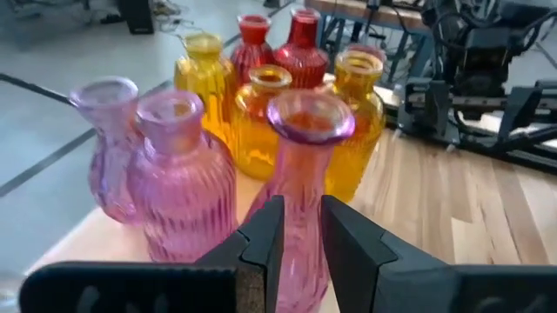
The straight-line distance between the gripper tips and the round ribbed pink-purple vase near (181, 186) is 67 millimetres.
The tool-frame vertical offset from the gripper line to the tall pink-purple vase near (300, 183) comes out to 5 millimetres up.
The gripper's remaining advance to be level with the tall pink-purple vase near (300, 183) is 13 millimetres.
